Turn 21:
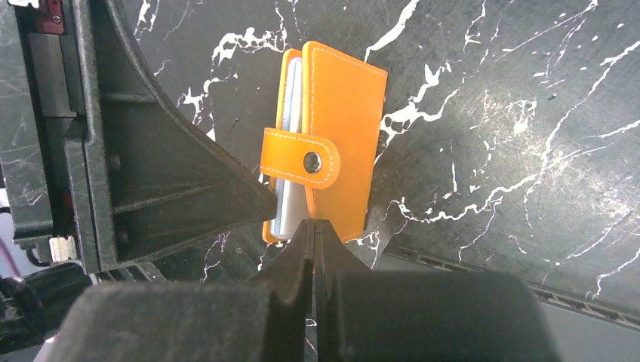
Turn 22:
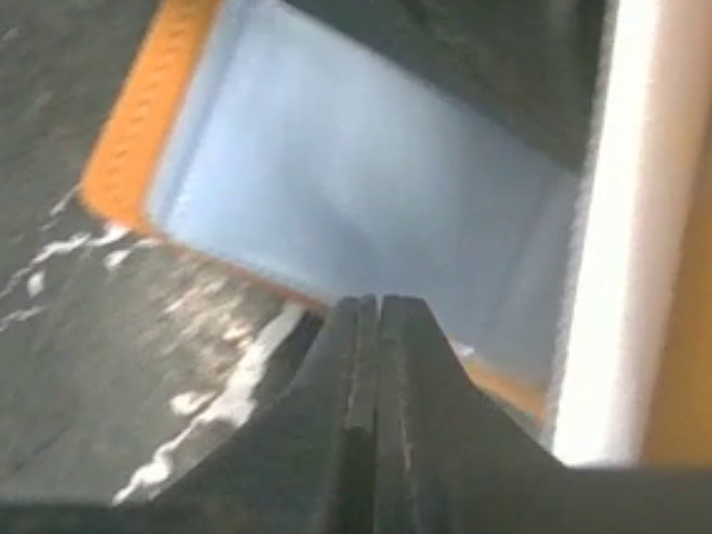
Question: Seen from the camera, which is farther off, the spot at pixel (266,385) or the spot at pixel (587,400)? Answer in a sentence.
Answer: It would be the spot at pixel (266,385).

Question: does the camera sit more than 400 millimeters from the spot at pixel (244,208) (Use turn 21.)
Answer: No.

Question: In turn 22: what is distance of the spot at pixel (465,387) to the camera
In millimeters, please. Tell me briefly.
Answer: Depth: 108 millimeters.

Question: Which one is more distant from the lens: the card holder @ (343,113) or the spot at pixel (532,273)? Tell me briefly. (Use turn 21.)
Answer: Looks like the spot at pixel (532,273).

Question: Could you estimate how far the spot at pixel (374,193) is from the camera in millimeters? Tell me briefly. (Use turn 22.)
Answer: Estimated at 168 millimeters.

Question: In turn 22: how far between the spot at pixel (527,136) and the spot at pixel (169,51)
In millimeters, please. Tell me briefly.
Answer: Roughly 55 millimeters in a straight line.

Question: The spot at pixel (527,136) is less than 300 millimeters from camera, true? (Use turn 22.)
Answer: Yes.

